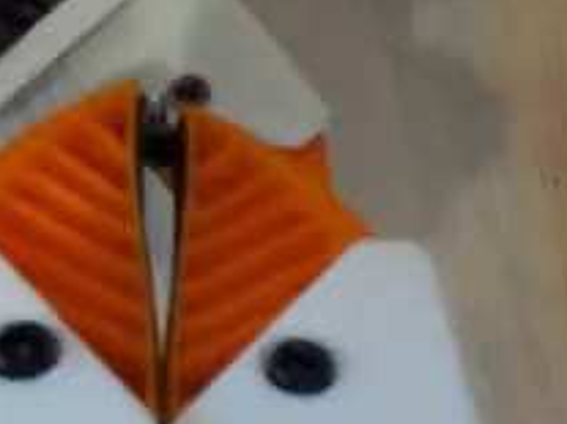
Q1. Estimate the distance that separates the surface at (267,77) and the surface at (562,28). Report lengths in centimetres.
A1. about 20.9 centimeters

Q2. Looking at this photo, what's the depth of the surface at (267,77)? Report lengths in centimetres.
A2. about 22.5 centimeters

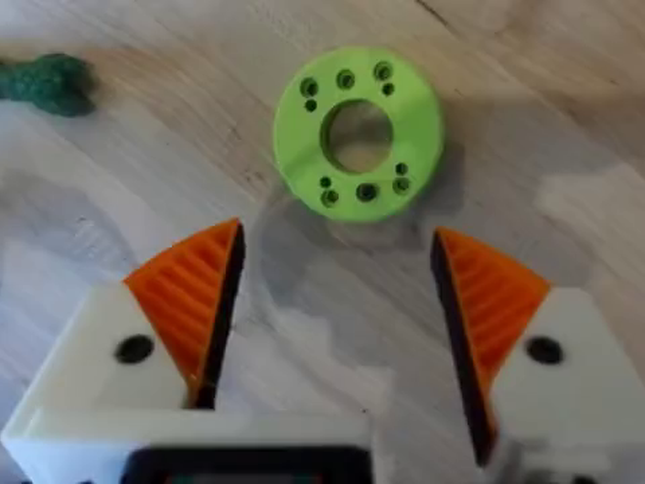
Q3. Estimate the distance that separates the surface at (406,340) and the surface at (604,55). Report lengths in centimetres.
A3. about 18.7 centimeters

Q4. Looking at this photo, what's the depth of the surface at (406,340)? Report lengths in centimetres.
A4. about 29.3 centimeters

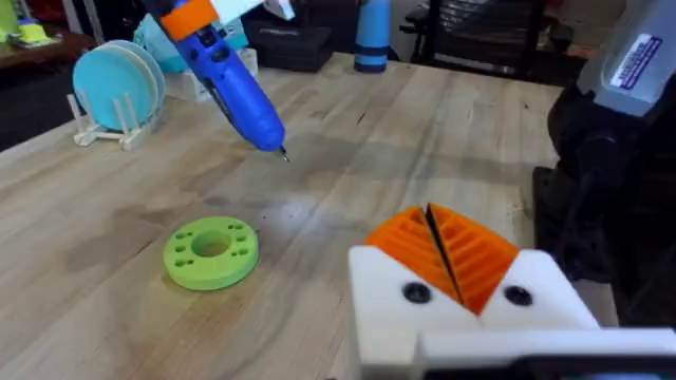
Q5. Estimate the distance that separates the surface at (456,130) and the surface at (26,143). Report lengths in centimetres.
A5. about 66.9 centimeters

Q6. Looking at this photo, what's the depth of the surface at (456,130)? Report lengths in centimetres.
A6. about 65.2 centimeters

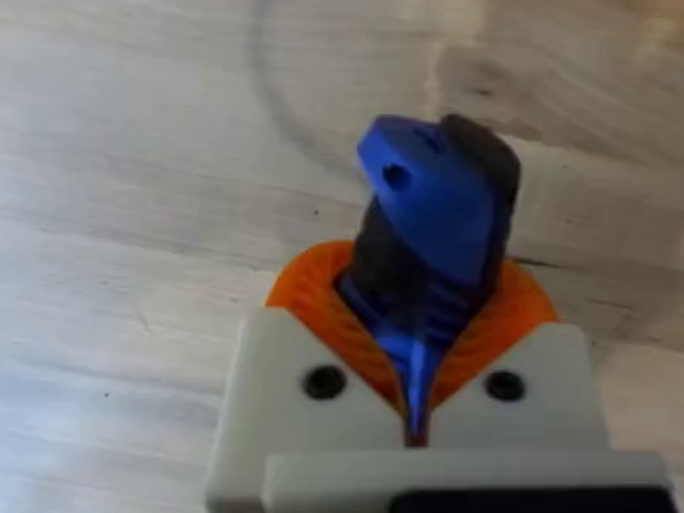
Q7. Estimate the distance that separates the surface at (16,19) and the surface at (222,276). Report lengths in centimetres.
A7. about 13.9 centimeters

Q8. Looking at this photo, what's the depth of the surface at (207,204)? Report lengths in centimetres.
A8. about 27.7 centimeters

